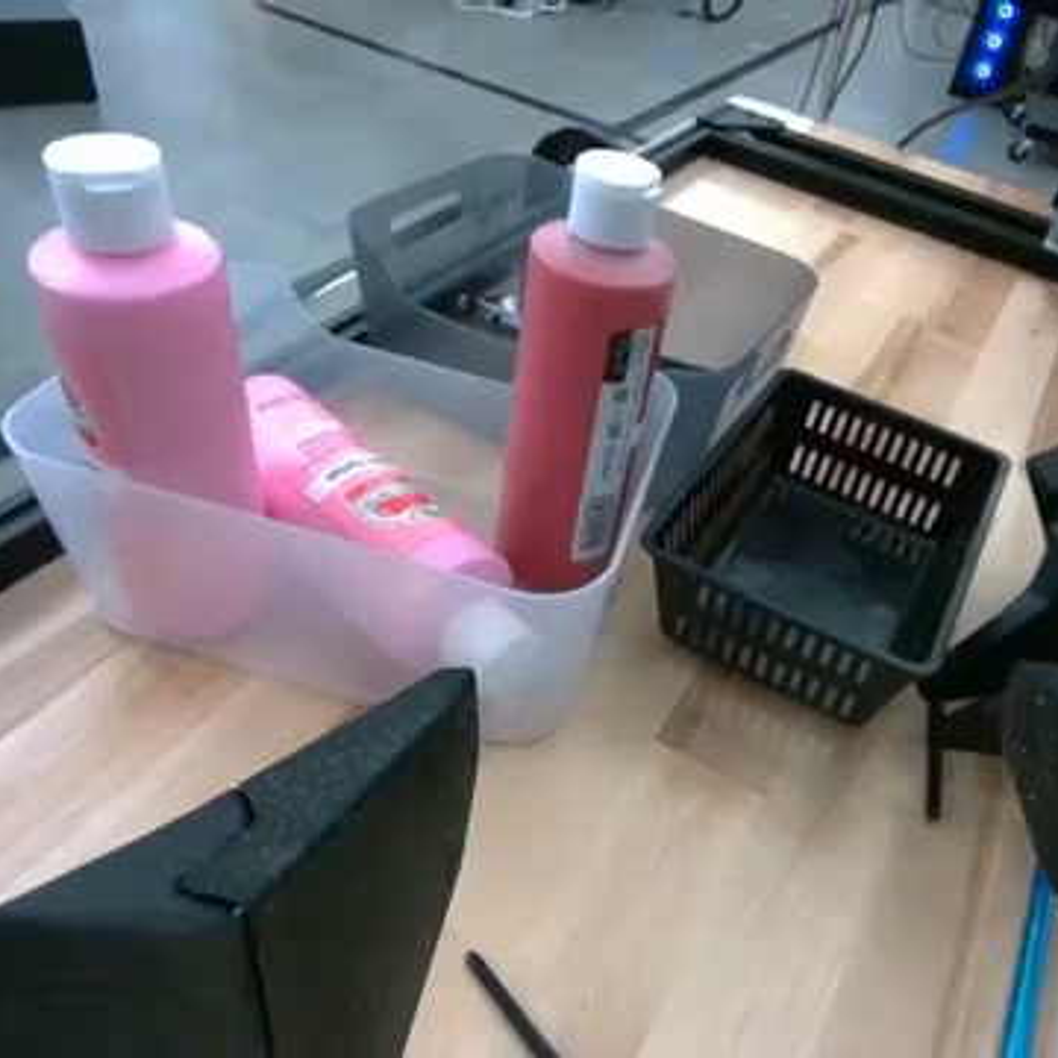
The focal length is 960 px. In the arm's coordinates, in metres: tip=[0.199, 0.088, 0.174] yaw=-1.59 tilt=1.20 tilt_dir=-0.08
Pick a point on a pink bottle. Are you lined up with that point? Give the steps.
Pink bottle: pixel (601, 265)
Going straight down, the gripper lands: below the image
Error right in the image: about -0.021 m
Error up in the image: about 0.211 m
Image right, in the arm's axes = (cos(yaw), sin(yaw)) = (cos(-1.59), sin(-1.59)) = (-0.019, -1.000)
Image up, in the arm's axes = (-sin(yaw), cos(yaw)) = (1.000, -0.019)
Move = error right * image right + error up * image up = -0.021 * (-0.019, -1.000) + 0.211 * (1.000, -0.019) = (0.211, 0.017) m
Goal = tip + move = (0.199, 0.088) + (0.211, 0.017) = (0.410, 0.105) m
Distance to move = sqrt(0.211^2 + 0.017^2) = 0.212 m
Lined up (within 0.02 m)? 0.212 >= 0.02, so no
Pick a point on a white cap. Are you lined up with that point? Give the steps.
White cap: pixel (110, 192)
Going straight down, the gripper lands: below the image
Error right in the image: about -0.147 m
Error up in the image: about 0.167 m
Image right, in the arm's axes = (cos(yaw), sin(yaw)) = (cos(-1.59), sin(-1.59)) = (-0.019, -1.000)
Image up, in the arm's axes = (-sin(yaw), cos(yaw)) = (1.000, -0.019)
Move = error right * image right + error up * image up = -0.147 * (-0.019, -1.000) + 0.167 * (1.000, -0.019) = (0.170, 0.144) m
Goal = tip + move = (0.199, 0.088) + (0.170, 0.144) = (0.369, 0.232) m
Distance to move = sqrt(0.170^2 + 0.144^2) = 0.223 m
Lined up (within 0.02 m)? 0.223 >= 0.02, so no
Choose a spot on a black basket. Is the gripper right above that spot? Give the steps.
Black basket: pixel (815, 533)
Going straight down, the gripper lands: below the image
Error right in the image: about 0.092 m
Error up in the image: about 0.265 m
Image right, in the arm's axes = (cos(yaw), sin(yaw)) = (cos(-1.59), sin(-1.59)) = (-0.019, -1.000)
Image up, in the arm's axes = (-sin(yaw), cos(yaw)) = (1.000, -0.019)
Move = error right * image right + error up * image up = 0.092 * (-0.019, -1.000) + 0.265 * (1.000, -0.019) = (0.263, -0.097) m
Goal = tip + move = (0.199, 0.088) + (0.263, -0.097) = (0.462, -0.009) m
Distance to move = sqrt(0.263^2 + (-0.097)^2) = 0.280 m
Lined up (within 0.02 m)? 0.280 >= 0.02, so no
